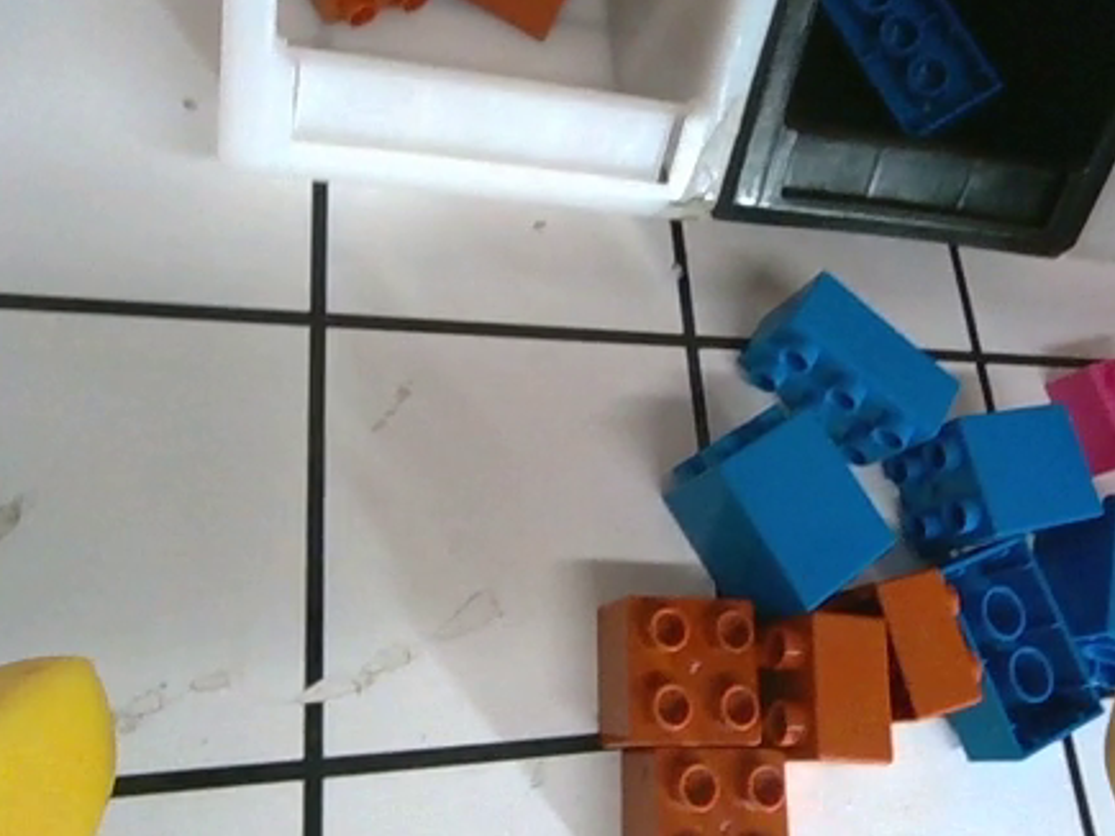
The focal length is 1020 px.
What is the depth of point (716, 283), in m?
0.289
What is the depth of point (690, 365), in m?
0.276
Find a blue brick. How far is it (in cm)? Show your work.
Location: (885, 1)
Endpoints: (860, 61), (948, 3)
Size in pixels = √((948 − 860)² + (61 − 3)²) = 105 px
Real size ≈ 3.4 cm
Distance from the camera = focal length × real size ÷ size in pixels = 1020 × 3.4 ÷ 105 = 33.0 cm
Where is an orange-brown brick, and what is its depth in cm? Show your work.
Location: (703, 809)
Endpoints: (624, 830), (788, 830)
Size in pixels = 788 − 624 = 164 px
Real size ≈ 3.5 cm
Distance from the camera = focal length × real size ÷ size in pixels = 1020 × 3.5 ÷ 164 = 21.8 cm
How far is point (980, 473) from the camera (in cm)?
25.8
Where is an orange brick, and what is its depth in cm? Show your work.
Location: (675, 655)
Endpoints: (601, 673), (755, 670)
Size in pixels = √((755 − 601)² + (673 − 670)²) = 154 px
Real size ≈ 3.5 cm
Distance from the camera = focal length × real size ÷ size in pixels = 1020 × 3.5 ÷ 154 = 23.2 cm
